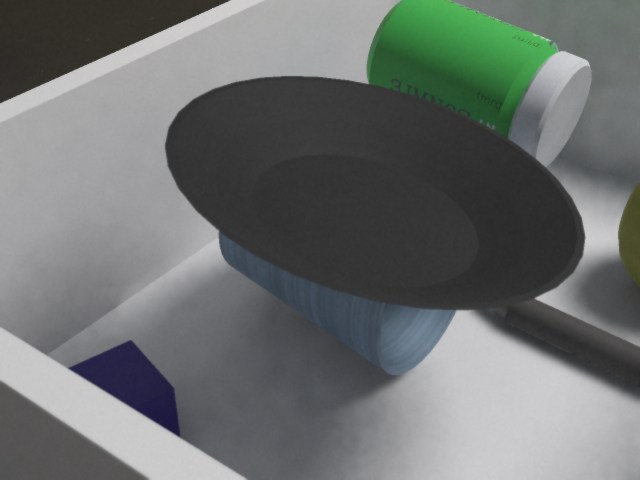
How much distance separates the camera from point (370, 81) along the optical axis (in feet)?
1.50

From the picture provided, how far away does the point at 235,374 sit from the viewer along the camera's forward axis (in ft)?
1.35

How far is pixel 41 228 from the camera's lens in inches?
15.46

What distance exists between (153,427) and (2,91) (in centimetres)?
48.1

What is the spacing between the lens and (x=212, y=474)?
0.708 feet

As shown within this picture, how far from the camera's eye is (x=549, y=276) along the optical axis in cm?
30.5

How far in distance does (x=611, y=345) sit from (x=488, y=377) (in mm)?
55

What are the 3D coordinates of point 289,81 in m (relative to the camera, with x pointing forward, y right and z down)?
(0.384, -0.013, -0.065)

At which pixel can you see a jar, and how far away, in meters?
(482, 72), 0.423 meters

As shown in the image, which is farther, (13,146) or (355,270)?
(13,146)

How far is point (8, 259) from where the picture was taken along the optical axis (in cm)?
38.4

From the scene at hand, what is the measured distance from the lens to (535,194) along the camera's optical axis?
0.36m

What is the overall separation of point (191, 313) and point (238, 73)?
12.1 centimetres

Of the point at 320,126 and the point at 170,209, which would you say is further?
the point at 170,209

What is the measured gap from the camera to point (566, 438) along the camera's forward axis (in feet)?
1.25

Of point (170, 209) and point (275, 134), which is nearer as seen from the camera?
point (275, 134)

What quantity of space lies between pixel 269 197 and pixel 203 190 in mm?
36

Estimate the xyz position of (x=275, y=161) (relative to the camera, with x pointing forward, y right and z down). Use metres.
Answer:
(0.361, -0.017, -0.030)
